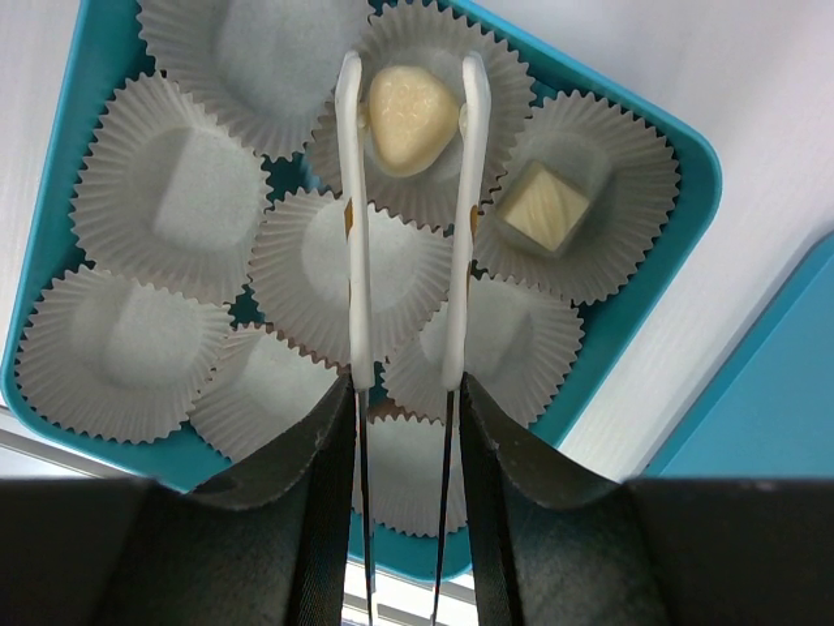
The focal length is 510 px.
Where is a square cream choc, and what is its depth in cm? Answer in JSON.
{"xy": [544, 209], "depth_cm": 18.7}
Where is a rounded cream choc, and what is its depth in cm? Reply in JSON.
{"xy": [409, 118], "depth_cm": 15.0}
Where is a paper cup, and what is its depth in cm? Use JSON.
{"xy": [511, 97], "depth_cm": 16.4}
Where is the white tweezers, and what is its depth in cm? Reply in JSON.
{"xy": [353, 235], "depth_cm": 13.6}
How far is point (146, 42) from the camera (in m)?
0.17
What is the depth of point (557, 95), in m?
0.17
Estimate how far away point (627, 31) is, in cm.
18.2
